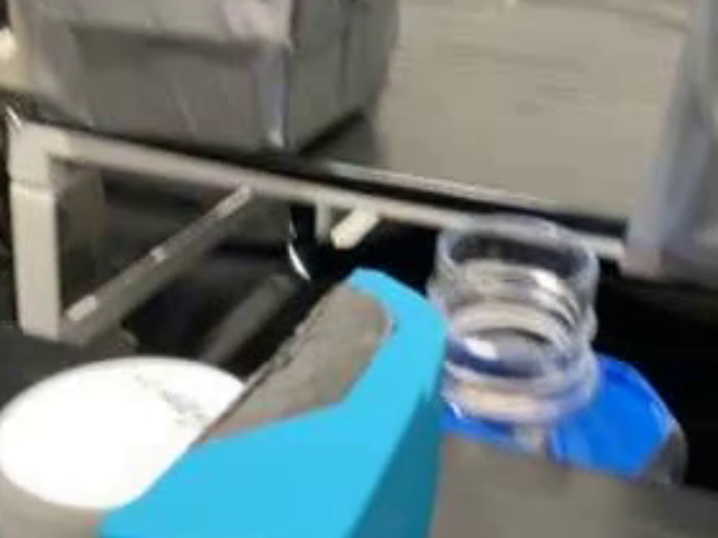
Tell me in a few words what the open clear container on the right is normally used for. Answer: holding liquids
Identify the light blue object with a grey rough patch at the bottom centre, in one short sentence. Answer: It appears to be a finger of the gripper.
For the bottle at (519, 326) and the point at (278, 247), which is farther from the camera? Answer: point at (278, 247)
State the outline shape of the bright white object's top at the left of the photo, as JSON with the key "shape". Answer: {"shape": "round"}
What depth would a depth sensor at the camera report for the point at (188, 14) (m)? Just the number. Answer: 0.337
